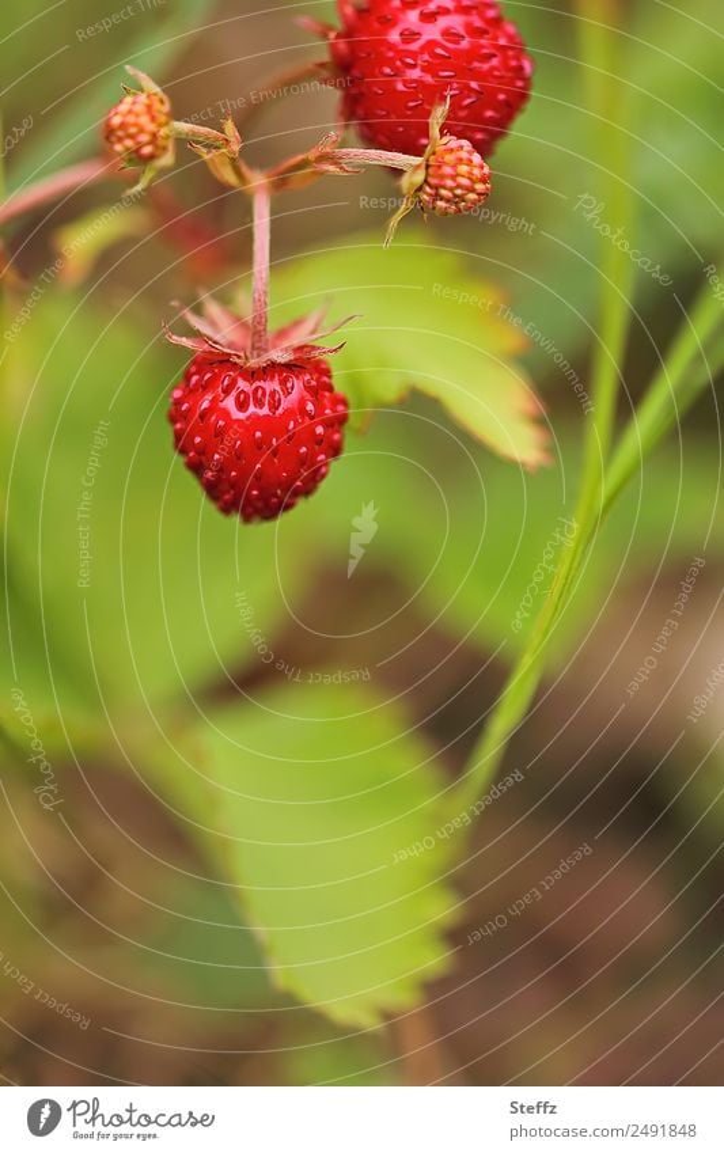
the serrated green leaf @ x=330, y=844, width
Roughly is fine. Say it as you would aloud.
Two centimetres
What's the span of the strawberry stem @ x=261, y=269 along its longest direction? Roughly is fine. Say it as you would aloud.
One centimetre
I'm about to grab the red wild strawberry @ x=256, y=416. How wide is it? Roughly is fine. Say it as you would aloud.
One centimetre
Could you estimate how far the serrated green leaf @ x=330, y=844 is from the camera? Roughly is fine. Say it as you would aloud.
Sixteen centimetres
